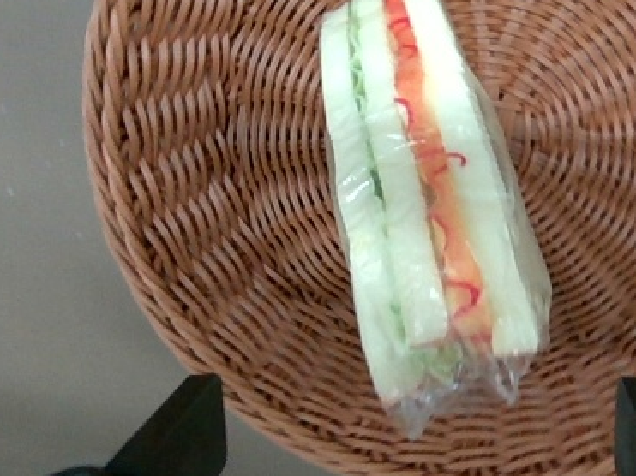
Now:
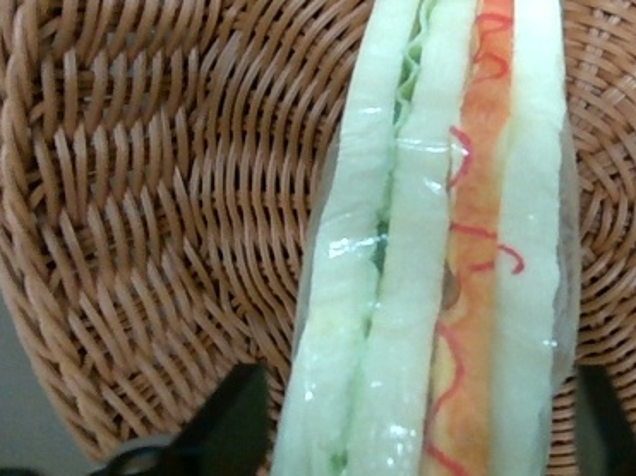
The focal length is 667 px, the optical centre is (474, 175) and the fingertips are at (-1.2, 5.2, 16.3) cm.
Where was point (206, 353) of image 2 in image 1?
[311, 338]
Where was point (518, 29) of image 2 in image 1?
[414, 22]
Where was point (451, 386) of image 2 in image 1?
[446, 242]
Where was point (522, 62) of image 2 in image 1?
[422, 40]
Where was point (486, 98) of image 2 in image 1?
[407, 71]
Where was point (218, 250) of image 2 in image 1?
[290, 264]
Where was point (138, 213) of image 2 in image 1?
[225, 256]
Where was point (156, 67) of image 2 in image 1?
[198, 151]
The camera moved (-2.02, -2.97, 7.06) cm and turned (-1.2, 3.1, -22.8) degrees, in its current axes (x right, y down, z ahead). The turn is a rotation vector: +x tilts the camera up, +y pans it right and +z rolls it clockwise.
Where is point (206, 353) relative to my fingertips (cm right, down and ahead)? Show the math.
Same point in image 1: (311, 338)
Lens distortion: small
Corrected for the turn = (311, 338) rotated by (1.2, -3.1, 22.8) degrees = (225, 242)
Disparity in y = 242 - 353 = -111 px
Pixels from centre = 242 - 175 = 67 px
Depth = (focal length * move down - pixels from centre * move ahead) / disparity = (667 * (-2.97) - 67 * 7.06) / (-111) = (-1980.99 - 473.02) / (-111) = -2454.01 / (-111) = 22.1 cm
Right of the camera = (x - centre x) * depth / focal length = (206 - 474) * 22.1 / 667 = -8.9 cm
Down from the camera = (y - centre y) * depth / focal length = (353 - 175) * 22.1 / 667 = 5.9 cm
Offset = (right, down, depth) - fingertips = (-8.9, 5.9, 22.1) - (-1.2, 5.2, 16.3) = (-7.7, 0.7, 5.8) cm
Between the fingers? no
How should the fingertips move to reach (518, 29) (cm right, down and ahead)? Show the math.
Same point in image 1: (414, 22)
Lens distortion: small
Corrected for the turn = (414, 22) rotated by (1.2, -3.1, 22.8) degrees = (445, -12)
Disparity in x = 445 - 518 = -73 px
Pixels from centre = 445 - 474 = -29 px
Depth = (focal length * move right - pixels from centre * move ahead) / disparity = (667 * (-2.02) - (-29) * 7.06) / (-73) = (-1347.34 - (-204.74)) / (-73) = -1142.6 / (-73) = 15.7 cm
Right of the camera = (x - centre x) * depth / focal length = (518 - 474) * 15.7 / 667 = 1.0 cm
Down from the camera = (y - centre y) * depth / focal length = (29 - 175) * 15.7 / 667 = -3.4 cm
Offset = (right, down, depth) - fingertips = (1.0, -3.4, 15.7) - (-1.2, 5.2, 16.3) = (2.2, -8.6, -0.6) cm
Between the fingers? no
